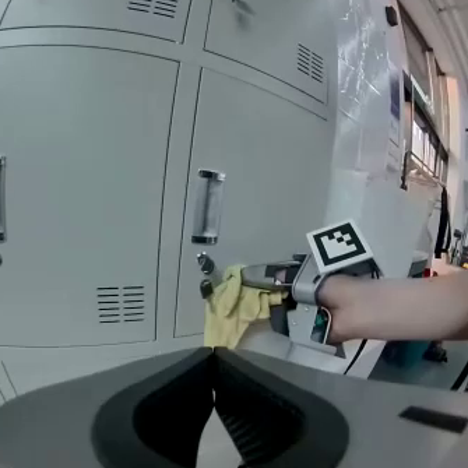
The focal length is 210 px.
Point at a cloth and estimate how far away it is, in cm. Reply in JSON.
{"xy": [234, 306], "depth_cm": 30.6}
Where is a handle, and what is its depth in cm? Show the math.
Location: (208, 194)
Opposite edges: (204, 244), (211, 170)
Size in pixels = √((211 − 204)² + (244 − 170)²) = 74 px
Real size ≈ 10.8 cm
Distance = focal length × real size / size in pixels = 210 × 10.8 / 74 = 30.6 cm
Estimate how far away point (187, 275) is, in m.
0.317
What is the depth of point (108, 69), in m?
0.202
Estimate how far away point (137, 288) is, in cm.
29.1
